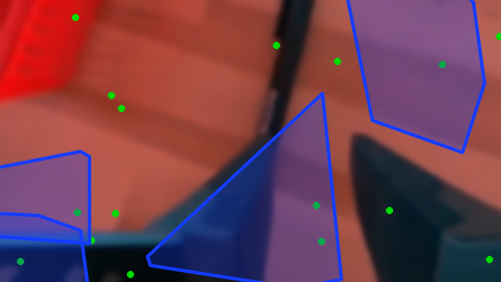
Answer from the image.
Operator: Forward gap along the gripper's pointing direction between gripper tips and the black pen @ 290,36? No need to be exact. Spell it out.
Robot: Six centimetres.
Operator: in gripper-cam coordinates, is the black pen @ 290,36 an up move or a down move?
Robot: Up.
